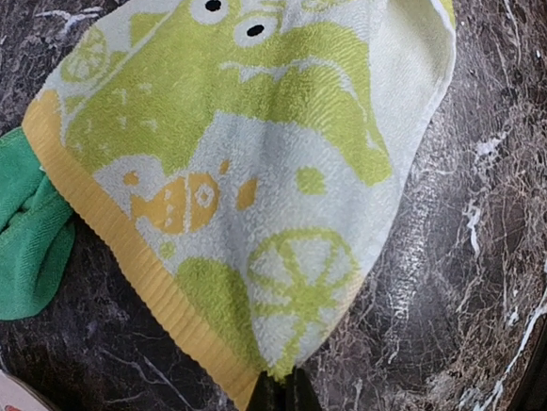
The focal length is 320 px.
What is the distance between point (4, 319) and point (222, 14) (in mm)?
242

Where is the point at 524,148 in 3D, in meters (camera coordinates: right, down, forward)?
(0.155, -0.036, 0.155)

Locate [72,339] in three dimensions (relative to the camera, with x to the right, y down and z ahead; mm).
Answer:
(-136, 90, 176)

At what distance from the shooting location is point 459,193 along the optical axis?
6.27 inches

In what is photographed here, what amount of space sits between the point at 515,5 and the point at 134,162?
10.53 inches

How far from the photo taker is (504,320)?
6.22 inches

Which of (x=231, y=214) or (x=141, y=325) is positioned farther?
(x=141, y=325)

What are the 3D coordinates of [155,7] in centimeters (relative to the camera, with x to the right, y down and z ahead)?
(-6.8, -11.4, 15.3)

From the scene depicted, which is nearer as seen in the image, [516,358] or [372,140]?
[372,140]

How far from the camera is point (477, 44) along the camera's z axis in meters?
0.156

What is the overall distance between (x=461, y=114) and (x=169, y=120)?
15.8 cm

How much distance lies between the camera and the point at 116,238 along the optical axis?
0.144 meters

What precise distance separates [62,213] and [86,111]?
0.184ft

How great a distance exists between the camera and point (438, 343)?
0.529 ft

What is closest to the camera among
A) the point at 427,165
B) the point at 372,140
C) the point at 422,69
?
the point at 372,140

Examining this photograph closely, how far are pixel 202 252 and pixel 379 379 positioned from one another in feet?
0.417

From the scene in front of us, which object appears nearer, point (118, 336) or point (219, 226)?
point (219, 226)

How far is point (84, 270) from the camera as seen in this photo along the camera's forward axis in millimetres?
174

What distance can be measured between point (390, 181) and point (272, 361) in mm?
78

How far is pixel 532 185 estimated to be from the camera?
15.5 cm

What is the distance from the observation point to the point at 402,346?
16.3 cm

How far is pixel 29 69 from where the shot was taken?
0.576 ft

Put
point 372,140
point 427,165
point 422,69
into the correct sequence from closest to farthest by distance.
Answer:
1. point 372,140
2. point 422,69
3. point 427,165
